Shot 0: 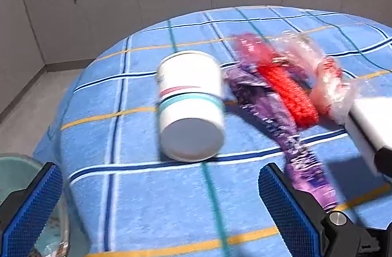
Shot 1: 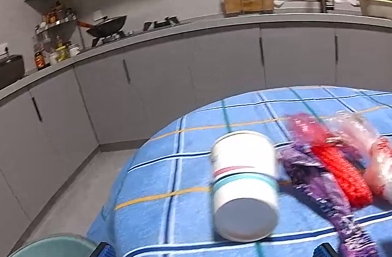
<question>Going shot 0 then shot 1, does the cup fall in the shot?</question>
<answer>Yes.</answer>
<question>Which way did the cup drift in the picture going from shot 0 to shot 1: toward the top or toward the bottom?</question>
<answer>Toward the bottom.</answer>
